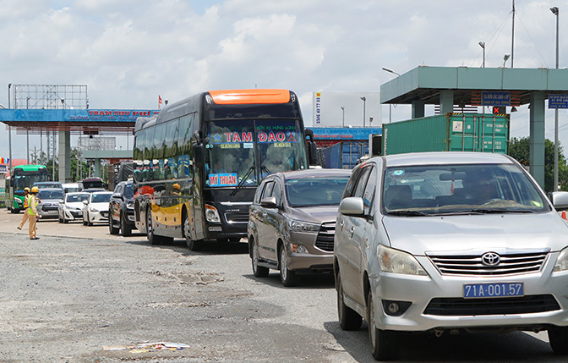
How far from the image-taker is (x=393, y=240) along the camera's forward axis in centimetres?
713

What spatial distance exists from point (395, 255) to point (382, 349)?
0.83m

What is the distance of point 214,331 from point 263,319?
91 centimetres

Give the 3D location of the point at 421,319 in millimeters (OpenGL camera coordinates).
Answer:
(1024, -1027, -6867)

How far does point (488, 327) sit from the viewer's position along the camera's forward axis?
688cm

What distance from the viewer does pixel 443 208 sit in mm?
7793

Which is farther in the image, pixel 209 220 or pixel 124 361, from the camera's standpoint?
pixel 209 220

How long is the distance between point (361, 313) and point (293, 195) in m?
6.52

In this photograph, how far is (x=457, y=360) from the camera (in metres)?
7.44

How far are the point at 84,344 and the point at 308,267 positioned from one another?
4993 mm

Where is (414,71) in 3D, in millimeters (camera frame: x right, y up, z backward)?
(6622, 5572, -46683)

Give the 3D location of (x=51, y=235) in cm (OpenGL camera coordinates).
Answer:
(-789, -184, -3126)

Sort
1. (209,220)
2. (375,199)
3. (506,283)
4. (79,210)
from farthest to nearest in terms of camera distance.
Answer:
(79,210) > (209,220) > (375,199) > (506,283)

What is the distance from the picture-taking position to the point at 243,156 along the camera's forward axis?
2045 centimetres

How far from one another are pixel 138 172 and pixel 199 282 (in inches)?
551

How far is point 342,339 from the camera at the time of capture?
8631 mm

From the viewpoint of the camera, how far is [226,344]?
838 cm

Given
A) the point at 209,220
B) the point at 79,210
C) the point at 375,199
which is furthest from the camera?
the point at 79,210

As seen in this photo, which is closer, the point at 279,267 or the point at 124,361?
the point at 124,361

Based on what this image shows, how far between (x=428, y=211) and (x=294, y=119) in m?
13.3

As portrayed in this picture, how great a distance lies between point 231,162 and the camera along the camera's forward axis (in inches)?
803

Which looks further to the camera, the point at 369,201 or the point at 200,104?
the point at 200,104

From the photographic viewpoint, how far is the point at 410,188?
8.03 metres
